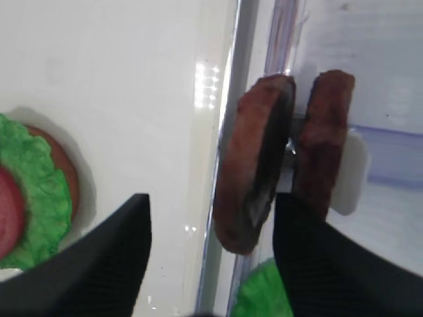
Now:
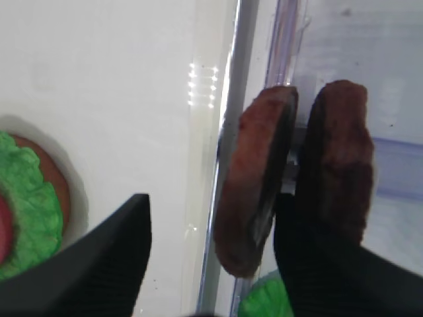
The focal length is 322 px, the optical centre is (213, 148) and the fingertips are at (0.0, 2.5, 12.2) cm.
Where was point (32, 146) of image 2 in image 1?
[44, 136]
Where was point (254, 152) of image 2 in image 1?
[250, 133]
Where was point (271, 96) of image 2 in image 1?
[267, 82]
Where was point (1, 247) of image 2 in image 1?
[14, 232]
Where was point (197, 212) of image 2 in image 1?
[198, 205]
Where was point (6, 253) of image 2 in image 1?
[18, 237]
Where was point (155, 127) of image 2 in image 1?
[159, 119]
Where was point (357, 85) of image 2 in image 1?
[347, 74]
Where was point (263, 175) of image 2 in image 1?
[259, 154]
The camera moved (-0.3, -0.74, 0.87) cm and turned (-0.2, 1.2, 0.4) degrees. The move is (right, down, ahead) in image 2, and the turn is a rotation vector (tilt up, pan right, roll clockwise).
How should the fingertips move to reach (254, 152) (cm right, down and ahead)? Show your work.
In image 1: (250, 133)
Lens distortion: small
Corrected for the turn = (250, 133) rotated by (0.2, -1.2, -0.4) degrees = (243, 132)
Disparity in y = 132 - 152 = -20 px
Pixels from centre = 132 - 148 = -16 px
Depth = (focal length · move down - pixels from centre · move ahead) / disparity = (322 · (-0.74) - (-16) · 0.87) / (-20) = (-238.28 - (-13.92)) / (-20) = -224.36 / (-20) = 11.2 cm
Right of the camera = (x - centre x) · depth / focal length = (254 - 213) · 11.2 / 322 = 1.4 cm
Down from the camera = (y - centre y) · depth / focal length = (152 - 148) · 11.2 / 322 = 0.1 cm
From the fingertips = (right, down, depth) - fingertips = (1.4, 0.1, 11.2) - (0.0, 2.5, 12.2) = (1.4, -2.4, -1.0) cm
Between the fingers? no
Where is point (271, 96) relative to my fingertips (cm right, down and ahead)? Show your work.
In image 1: (267, 82)
Lens distortion: small
Corrected for the turn = (267, 82) rotated by (0.2, -1.2, -0.4) degrees = (260, 81)
Disparity in y = 81 - 96 = -15 px
Pixels from centre = 81 - 148 = -67 px
Depth = (focal length · move down - pixels from centre · move ahead) / disparity = (322 · (-0.74) - (-67) · 0.87) / (-15) = (-238.28 - (-58.29)) / (-15) = -179.99 / (-15) = 12.0 cm
Right of the camera = (x - centre x) · depth / focal length = (271 - 213) · 12.0 / 322 = 2.2 cm
Down from the camera = (y - centre y) · depth / focal length = (96 - 148) · 12.0 / 322 = -1.9 cm
From the fingertips = (right, down, depth) - fingertips = (2.2, -1.9, 12.0) - (0.0, 2.5, 12.2) = (2.2, -4.4, -0.2) cm
Between the fingers? no
